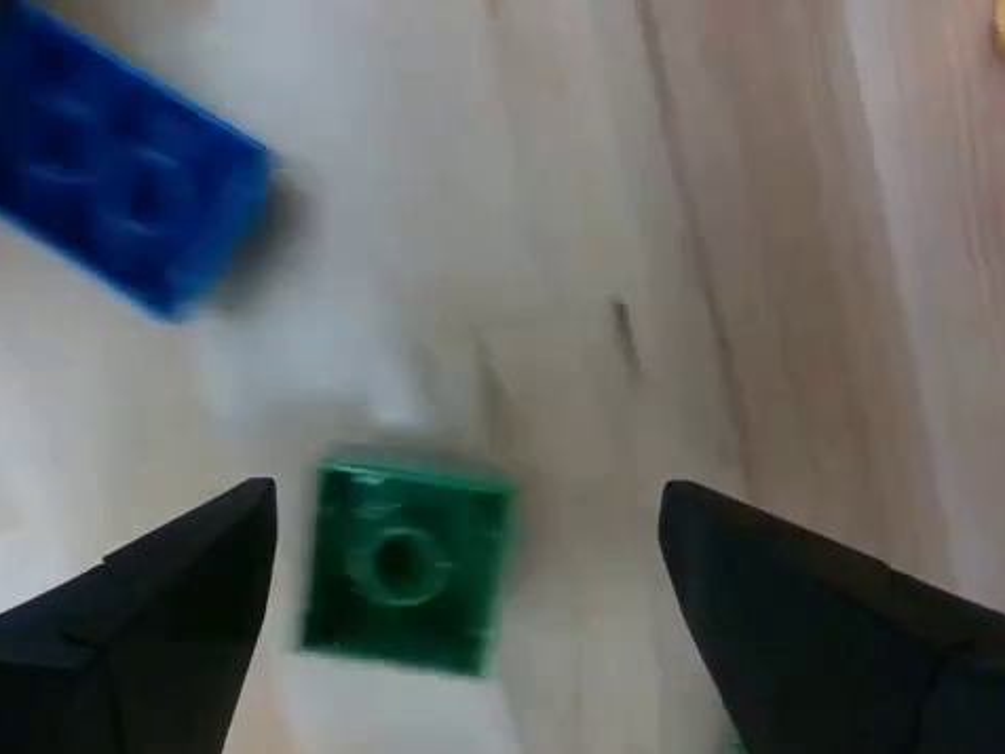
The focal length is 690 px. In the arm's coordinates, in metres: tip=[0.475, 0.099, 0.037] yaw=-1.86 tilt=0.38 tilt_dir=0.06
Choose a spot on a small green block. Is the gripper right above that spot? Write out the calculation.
Small green block: at (412, 510)
Going straight down, the gripper lands at: (472, 497)
Error right in the image ≈ -0.010 m
Error up in the image ≈ -0.002 m
Image right, in the arm's axes = (cos(yaw), sin(yaw)) = (cos(-1.86), sin(-1.86)) = (-0.285, -0.958)
Image up, in the arm's axes = (-sin(yaw), cos(yaw)) = (0.958, -0.285)
Move = error right · image right + error up · image up = -0.010 · (-0.285, -0.958) + (-0.002) · (0.958, -0.285) = (0.001, 0.010) m
Goal = tip + move = (0.475, 0.099) + (0.001, 0.010) = (0.476, 0.109) m
Distance to move = √(0.001² + 0.010²) = 0.010 m
Lined up (within 0.02 m)? 0.010 < 0.02, so yes
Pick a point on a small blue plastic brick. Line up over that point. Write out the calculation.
Small blue plastic brick: at (85, 148)
Going straight down, the gripper lands at: (472, 497)
Error right in the image ≈ -0.064 m
Error up in the image ≈ 0.059 m
Image right, in the arm's axes = (cos(yaw), sin(yaw)) = (cos(-1.86), sin(-1.86)) = (-0.285, -0.958)
Image up, in the arm's axes = (-sin(yaw), cos(yaw)) = (0.958, -0.285)
Move = error right · image right + error up · image up = -0.064 · (-0.285, -0.958) + 0.059 · (0.958, -0.285) = (0.075, 0.044) m
Goal = tip + move = (0.475, 0.099) + (0.075, 0.044) = (0.550, 0.143) m
Distance to move = √(0.075² + 0.044²) = 0.087 m
Lined up before the move (within 0.02 m)? 0.087 ≥ 0.02, so no
